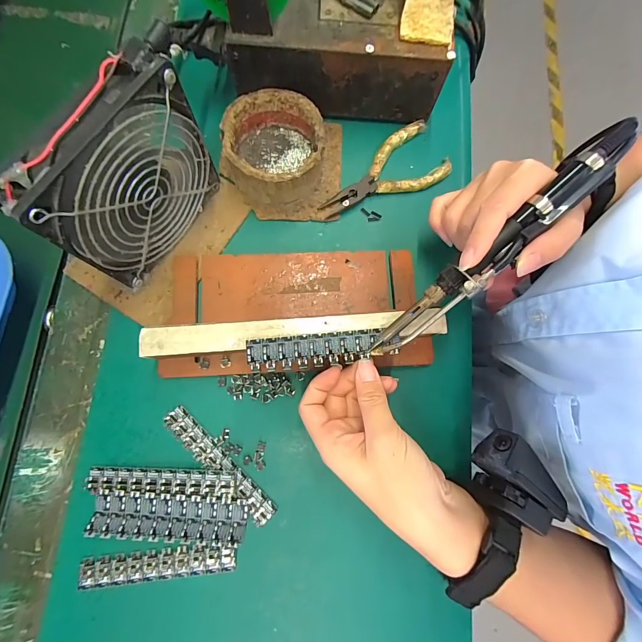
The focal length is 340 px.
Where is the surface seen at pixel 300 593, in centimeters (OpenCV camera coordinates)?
(-1.5, 19.8, 24.6)

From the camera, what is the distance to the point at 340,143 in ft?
1.039

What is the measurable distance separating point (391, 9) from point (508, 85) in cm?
166.7

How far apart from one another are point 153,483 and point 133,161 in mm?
221

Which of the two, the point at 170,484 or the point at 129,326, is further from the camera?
the point at 129,326

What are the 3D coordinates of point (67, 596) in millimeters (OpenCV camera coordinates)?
(-179, 195, 240)

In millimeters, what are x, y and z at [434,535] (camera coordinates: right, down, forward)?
(66, 125, 196)

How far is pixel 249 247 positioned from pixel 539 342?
0.774 ft

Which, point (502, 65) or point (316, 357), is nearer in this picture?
point (316, 357)

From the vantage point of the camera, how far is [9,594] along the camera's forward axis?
241 mm

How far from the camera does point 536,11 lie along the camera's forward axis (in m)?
1.412

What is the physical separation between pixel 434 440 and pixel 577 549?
116 millimetres

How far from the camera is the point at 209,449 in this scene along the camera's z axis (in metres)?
0.259

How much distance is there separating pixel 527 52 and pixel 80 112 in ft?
6.397

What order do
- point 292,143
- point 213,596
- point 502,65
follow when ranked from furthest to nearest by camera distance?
point 502,65 > point 292,143 > point 213,596

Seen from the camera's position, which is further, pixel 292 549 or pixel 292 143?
pixel 292 143

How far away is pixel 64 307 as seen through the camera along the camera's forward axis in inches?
11.14

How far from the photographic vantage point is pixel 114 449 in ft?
0.855

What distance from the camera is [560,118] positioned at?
49.72 inches

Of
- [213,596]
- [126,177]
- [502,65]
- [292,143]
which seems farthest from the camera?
[502,65]

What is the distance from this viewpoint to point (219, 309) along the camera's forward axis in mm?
276

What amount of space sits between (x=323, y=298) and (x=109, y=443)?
0.201 metres

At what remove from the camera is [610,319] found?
0.636 ft
